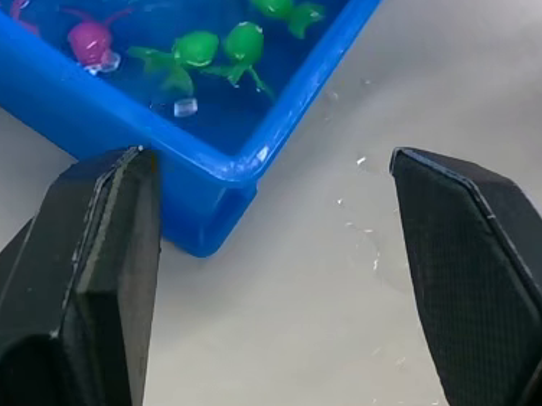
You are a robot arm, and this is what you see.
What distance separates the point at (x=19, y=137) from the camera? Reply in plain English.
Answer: The distance from the camera to the point at (x=19, y=137) is 23.1 cm.
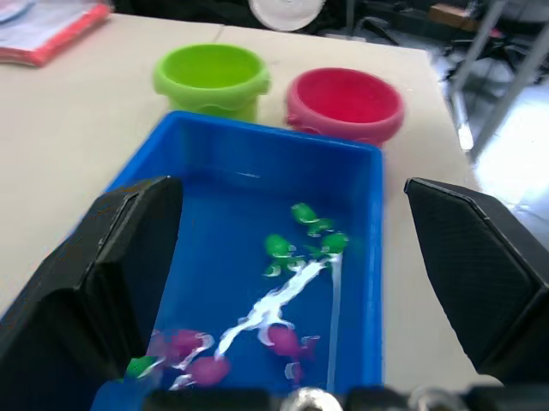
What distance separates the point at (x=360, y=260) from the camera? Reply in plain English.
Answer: The distance from the camera to the point at (x=360, y=260) is 22.0 cm.
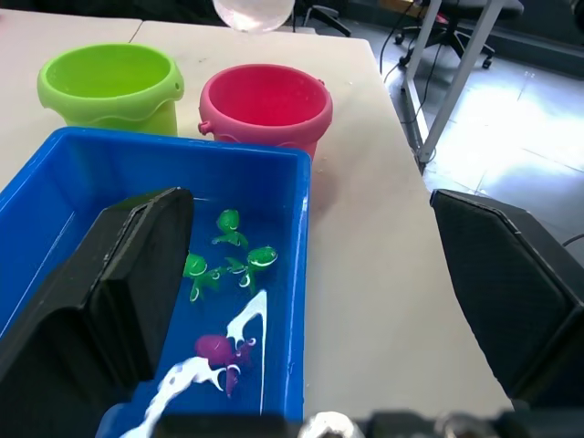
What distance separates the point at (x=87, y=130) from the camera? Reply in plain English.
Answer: The distance from the camera to the point at (x=87, y=130) is 26.5 cm.
